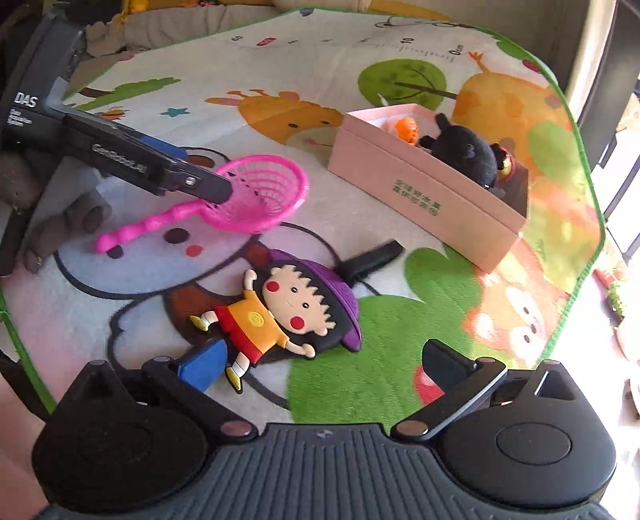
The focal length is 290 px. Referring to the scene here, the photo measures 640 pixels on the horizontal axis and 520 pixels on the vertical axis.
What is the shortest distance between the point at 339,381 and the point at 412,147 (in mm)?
201

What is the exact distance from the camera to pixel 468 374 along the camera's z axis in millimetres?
88

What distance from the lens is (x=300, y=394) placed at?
14.6 cm

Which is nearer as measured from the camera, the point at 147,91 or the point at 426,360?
the point at 426,360

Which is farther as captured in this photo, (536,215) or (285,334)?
(536,215)

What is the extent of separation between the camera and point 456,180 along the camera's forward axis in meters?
0.230

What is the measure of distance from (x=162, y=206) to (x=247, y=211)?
0.074 m

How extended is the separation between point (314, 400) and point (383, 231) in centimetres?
16.3

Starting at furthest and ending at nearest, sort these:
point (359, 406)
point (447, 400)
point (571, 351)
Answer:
point (571, 351) → point (359, 406) → point (447, 400)

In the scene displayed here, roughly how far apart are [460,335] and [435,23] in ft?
2.401

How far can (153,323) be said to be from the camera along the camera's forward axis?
15.0 centimetres

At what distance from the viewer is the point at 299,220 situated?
24.3 centimetres

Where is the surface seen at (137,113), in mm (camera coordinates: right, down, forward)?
(-279, -234, 337)

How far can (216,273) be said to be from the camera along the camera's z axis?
0.187 m

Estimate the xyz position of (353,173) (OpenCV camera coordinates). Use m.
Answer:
(0.030, -0.096, 0.289)

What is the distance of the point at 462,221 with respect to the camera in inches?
9.63

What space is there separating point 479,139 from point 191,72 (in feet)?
2.079

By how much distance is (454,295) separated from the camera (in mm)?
227

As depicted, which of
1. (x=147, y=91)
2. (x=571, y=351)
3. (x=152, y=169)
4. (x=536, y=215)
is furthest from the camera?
(x=147, y=91)

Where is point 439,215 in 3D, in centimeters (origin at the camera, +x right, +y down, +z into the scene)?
(10.6, -4.9, 25.6)

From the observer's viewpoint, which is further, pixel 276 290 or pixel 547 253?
pixel 547 253

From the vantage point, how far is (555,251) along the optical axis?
327mm

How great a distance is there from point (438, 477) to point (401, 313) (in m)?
0.166
